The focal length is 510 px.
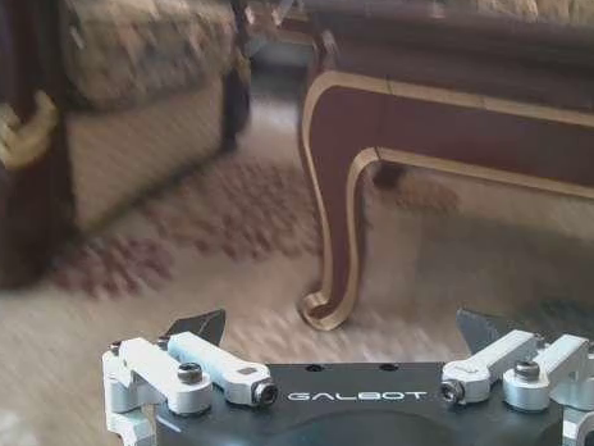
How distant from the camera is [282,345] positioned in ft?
2.57

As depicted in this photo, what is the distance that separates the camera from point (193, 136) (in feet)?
4.21

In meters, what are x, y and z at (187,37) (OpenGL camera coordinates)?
(-0.221, 0.374, -1.013)

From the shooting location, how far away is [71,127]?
853 mm

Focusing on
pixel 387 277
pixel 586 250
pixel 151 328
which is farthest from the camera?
pixel 586 250

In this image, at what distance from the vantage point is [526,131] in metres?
0.61

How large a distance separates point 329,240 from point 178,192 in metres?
0.60

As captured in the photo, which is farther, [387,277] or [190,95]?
[190,95]

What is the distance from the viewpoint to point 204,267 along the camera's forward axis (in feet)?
3.16

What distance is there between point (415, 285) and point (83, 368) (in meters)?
0.59

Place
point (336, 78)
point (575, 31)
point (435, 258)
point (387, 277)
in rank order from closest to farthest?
point (575, 31), point (336, 78), point (387, 277), point (435, 258)

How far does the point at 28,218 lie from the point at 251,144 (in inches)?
36.87

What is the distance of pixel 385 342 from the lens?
0.81m

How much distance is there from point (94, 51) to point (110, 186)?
0.28 metres

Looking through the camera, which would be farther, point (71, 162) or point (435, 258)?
point (435, 258)

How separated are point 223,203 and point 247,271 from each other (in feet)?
1.01

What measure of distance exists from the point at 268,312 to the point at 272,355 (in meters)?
0.11

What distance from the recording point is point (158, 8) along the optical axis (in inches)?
37.62

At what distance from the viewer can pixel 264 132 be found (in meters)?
1.80

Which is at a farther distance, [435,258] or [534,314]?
[435,258]

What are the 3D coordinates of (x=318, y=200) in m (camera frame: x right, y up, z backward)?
(0.031, 0.033, -0.745)

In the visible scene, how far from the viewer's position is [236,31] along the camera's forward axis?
123.6 cm

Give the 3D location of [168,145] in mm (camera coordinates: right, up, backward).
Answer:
(-297, 179, -1172)
